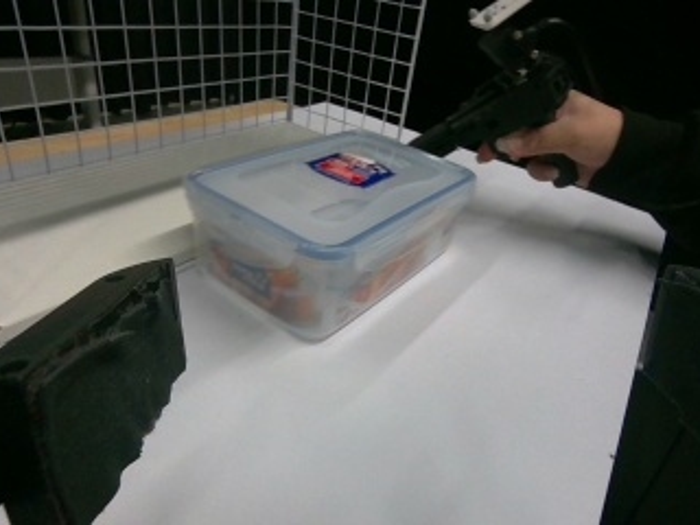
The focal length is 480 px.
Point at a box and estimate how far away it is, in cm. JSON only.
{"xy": [327, 213], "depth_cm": 27.4}
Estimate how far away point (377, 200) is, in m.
0.298
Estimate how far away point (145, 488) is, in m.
0.190
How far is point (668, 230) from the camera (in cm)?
41.4
